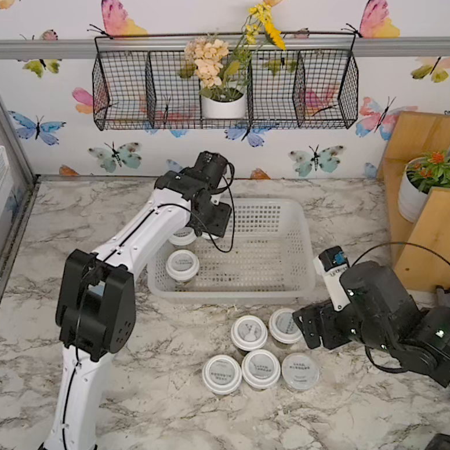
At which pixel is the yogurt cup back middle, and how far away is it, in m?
(247, 332), 0.871 m
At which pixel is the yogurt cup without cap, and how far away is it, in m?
(300, 371), 0.838 m
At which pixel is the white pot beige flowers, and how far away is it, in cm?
(221, 68), 84.1 cm
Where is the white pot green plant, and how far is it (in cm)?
(420, 174), 94.3 cm
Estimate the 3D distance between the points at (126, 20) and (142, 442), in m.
0.851
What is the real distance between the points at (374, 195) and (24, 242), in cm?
92.9
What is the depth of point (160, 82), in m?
1.002
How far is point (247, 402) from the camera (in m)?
0.854
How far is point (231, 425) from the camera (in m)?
0.824
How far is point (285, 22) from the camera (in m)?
0.943
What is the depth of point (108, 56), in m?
0.952
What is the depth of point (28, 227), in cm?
113.2
